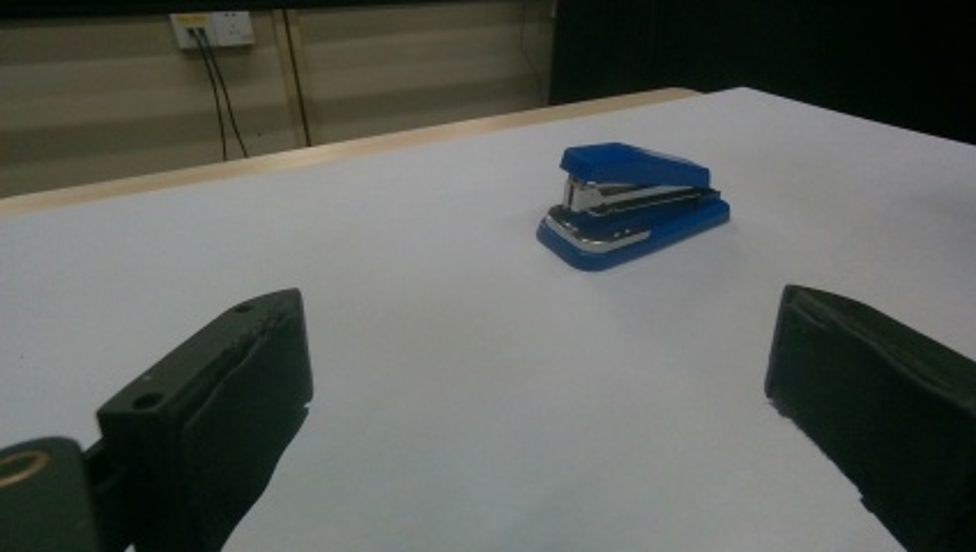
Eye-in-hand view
Q: The stapler at (641,201) — how wide is it in reality in cm?
A: 7.0 cm
Q: how long the stapler at (641,201) is in cm?
A: 11.4 cm
Q: Compare the depth of the wall socket and the stapler at (641,201). Which is farther?
A: The wall socket
